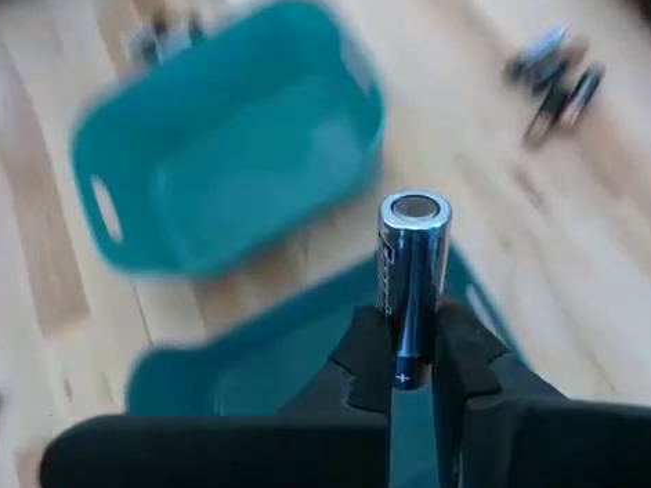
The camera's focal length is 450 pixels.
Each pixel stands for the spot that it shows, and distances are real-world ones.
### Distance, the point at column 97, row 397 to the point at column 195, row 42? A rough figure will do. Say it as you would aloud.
Eleven inches.

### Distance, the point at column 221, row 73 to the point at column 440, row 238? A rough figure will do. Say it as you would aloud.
Twelve inches.

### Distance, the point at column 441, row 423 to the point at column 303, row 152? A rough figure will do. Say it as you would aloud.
Twelve inches.

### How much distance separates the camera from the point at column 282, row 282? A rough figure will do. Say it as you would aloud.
Thirteen inches.

